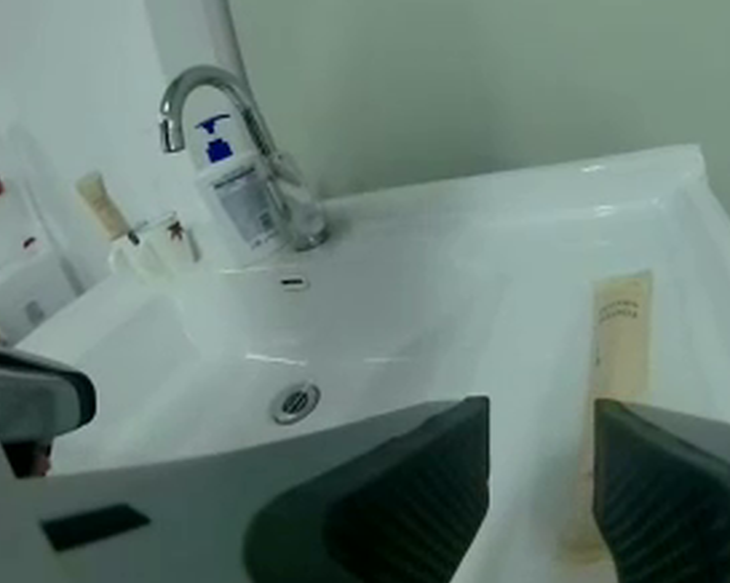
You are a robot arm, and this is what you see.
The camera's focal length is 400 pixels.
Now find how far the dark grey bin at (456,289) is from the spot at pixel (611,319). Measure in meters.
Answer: I can't answer that: there isn't a dark grey bin in the photo.
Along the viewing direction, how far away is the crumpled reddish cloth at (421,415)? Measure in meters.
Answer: I don't see any crumpled reddish cloth in this image.
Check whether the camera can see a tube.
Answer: yes
